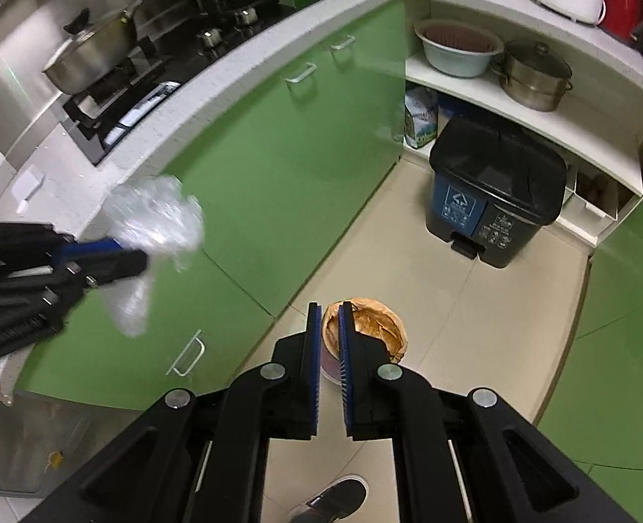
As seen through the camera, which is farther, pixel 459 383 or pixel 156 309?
pixel 459 383

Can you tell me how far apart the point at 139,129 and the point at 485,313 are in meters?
1.062

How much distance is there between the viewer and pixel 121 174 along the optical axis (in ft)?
1.086

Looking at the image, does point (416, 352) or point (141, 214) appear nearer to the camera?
point (141, 214)

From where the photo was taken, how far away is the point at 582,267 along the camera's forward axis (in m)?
0.897

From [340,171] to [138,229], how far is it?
727 mm

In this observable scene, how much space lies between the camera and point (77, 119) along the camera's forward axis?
1.478 ft

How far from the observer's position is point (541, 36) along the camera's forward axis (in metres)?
0.614

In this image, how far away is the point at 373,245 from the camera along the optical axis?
1104 millimetres

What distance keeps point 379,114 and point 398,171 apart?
42.0cm

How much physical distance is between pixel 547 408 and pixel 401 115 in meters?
1.126

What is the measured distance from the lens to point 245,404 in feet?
0.219

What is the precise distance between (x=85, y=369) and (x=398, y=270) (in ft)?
3.128

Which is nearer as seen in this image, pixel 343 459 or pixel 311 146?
pixel 311 146

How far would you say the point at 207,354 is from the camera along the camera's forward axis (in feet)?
2.395

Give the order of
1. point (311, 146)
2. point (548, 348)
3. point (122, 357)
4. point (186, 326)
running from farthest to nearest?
point (548, 348), point (311, 146), point (186, 326), point (122, 357)

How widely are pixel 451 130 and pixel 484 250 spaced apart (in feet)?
1.379

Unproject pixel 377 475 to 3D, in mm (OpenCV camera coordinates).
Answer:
(165, 661, 765)

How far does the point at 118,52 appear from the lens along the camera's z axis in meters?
0.376

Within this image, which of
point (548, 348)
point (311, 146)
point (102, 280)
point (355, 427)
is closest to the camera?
point (355, 427)

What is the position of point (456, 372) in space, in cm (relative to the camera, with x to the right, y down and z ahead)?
(42.4, 35.9, 86.3)

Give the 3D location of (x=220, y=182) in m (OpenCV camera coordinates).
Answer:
(-0.171, -0.131, 0.485)

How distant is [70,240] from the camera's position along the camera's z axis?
14.7 cm
